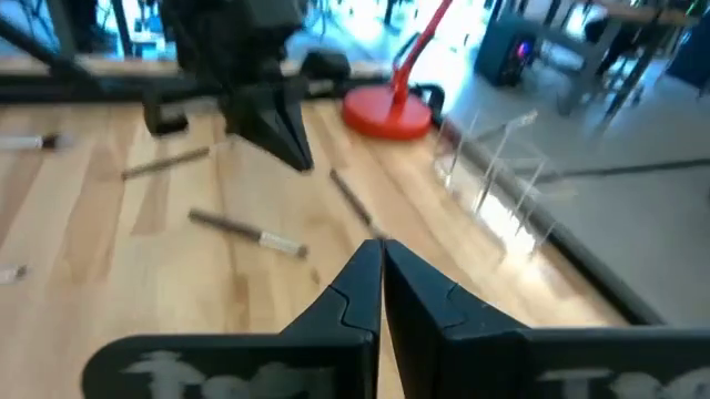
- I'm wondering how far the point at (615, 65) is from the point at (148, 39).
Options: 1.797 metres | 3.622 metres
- 3.622 metres
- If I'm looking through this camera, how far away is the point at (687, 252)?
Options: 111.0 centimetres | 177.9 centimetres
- 177.9 centimetres
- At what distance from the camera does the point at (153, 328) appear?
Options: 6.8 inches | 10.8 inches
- 10.8 inches
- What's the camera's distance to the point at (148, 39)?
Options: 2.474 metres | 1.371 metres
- 2.474 metres
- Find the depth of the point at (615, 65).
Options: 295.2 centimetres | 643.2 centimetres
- 295.2 centimetres
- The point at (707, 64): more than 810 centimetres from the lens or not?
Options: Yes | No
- No
